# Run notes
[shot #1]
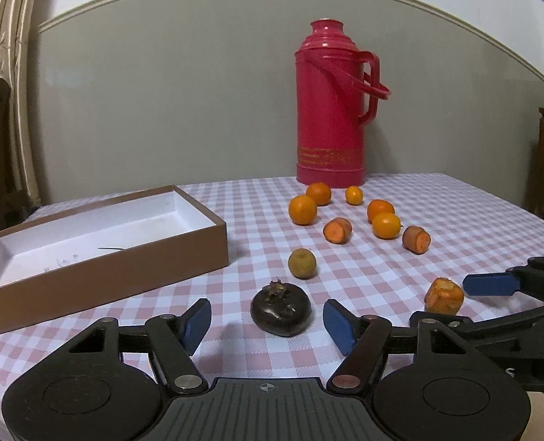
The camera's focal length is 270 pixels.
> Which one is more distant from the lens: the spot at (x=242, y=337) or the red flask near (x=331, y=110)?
the red flask near (x=331, y=110)
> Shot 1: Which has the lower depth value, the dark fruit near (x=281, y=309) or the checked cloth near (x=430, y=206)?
the dark fruit
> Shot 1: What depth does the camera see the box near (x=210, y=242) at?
about 249 mm
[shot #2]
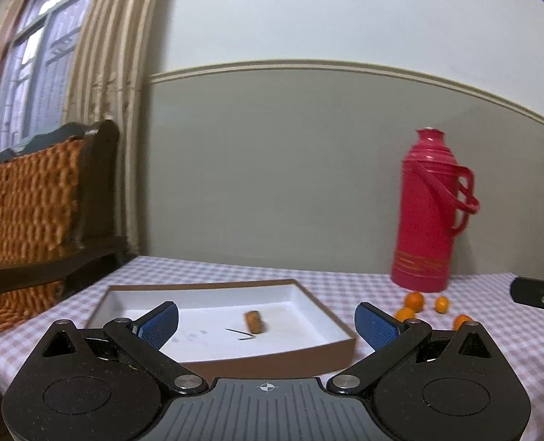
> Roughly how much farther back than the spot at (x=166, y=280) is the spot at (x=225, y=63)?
about 116 mm
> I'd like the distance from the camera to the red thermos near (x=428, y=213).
about 510 mm
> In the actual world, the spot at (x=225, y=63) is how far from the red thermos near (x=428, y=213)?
about 658 mm
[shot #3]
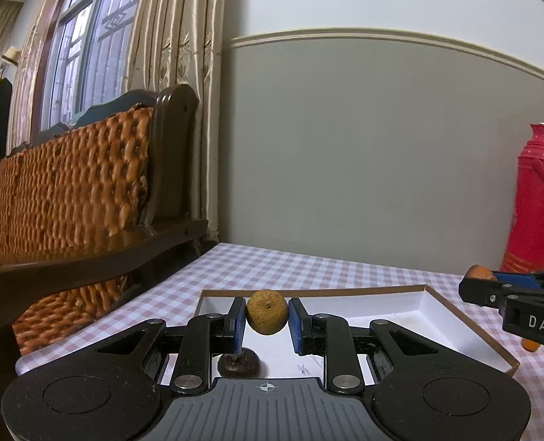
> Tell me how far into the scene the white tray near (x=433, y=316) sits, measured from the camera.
about 322 mm
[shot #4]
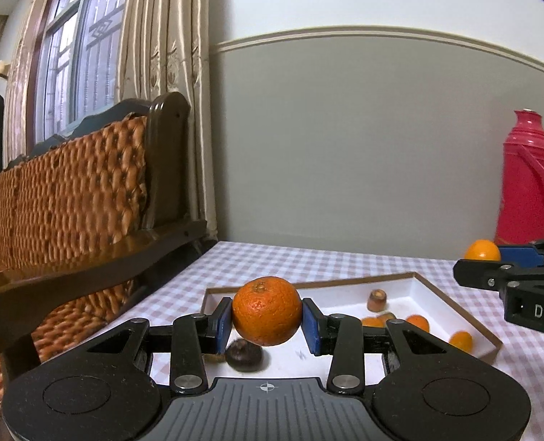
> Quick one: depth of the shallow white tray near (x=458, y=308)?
about 283 mm
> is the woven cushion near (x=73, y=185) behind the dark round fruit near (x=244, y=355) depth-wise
yep
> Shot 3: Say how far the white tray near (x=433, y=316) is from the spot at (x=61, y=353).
about 497 mm
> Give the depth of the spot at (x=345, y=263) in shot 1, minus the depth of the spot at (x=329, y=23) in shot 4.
-284 mm
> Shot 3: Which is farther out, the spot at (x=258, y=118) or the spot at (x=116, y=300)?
the spot at (x=258, y=118)
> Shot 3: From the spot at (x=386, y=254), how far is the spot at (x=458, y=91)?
about 441 mm
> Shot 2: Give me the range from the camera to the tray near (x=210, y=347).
about 323 mm
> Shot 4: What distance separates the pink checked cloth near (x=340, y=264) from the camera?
about 544 mm
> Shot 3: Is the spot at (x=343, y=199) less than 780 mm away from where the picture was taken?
yep
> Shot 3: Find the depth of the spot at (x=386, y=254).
about 593 mm
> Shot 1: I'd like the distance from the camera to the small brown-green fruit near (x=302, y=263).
about 236 mm
